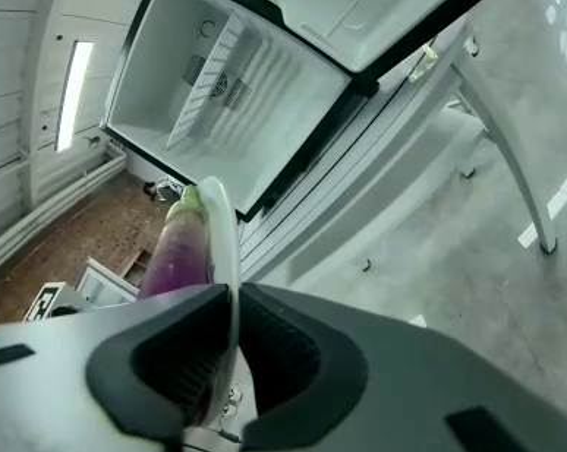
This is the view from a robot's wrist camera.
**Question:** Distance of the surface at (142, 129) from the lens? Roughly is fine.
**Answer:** 47 cm

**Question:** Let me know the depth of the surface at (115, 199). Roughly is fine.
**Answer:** 292 cm

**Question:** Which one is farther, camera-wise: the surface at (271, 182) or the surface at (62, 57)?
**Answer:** the surface at (62, 57)

